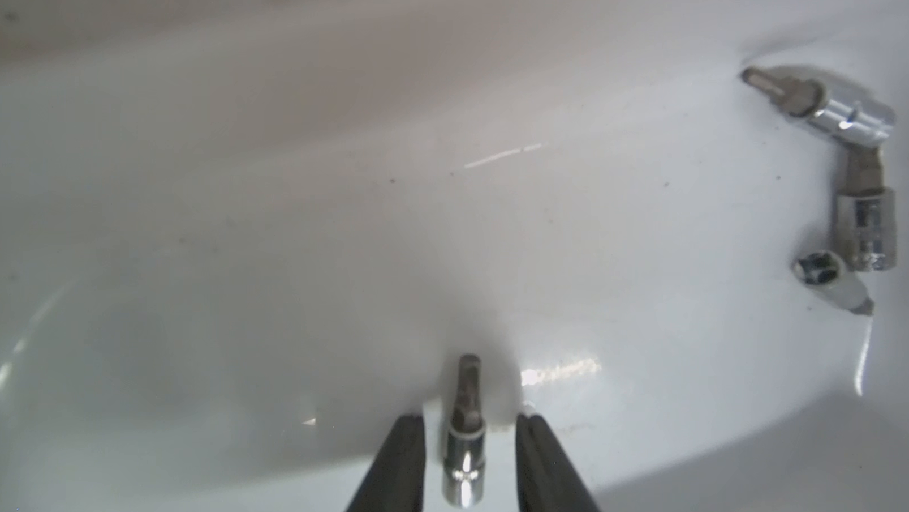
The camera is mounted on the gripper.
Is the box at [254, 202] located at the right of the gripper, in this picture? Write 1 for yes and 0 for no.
0
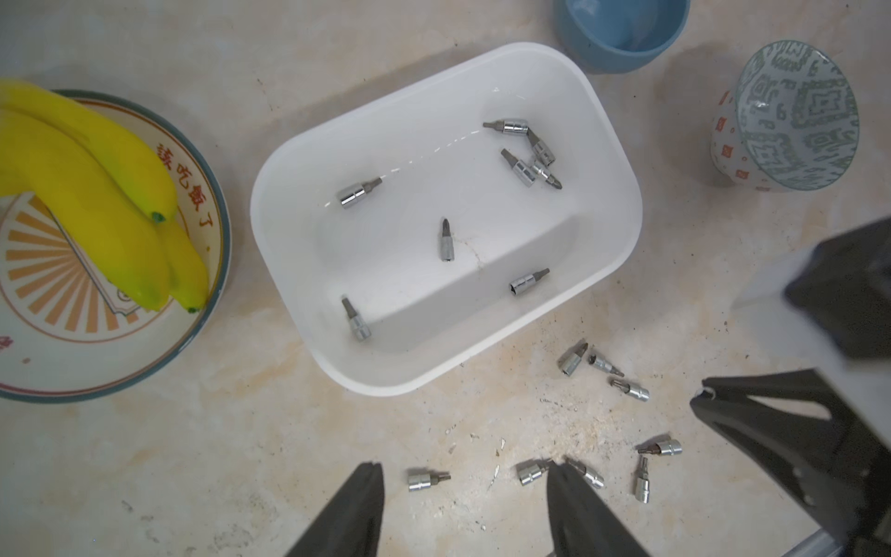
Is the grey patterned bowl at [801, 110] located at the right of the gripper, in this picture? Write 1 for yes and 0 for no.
1
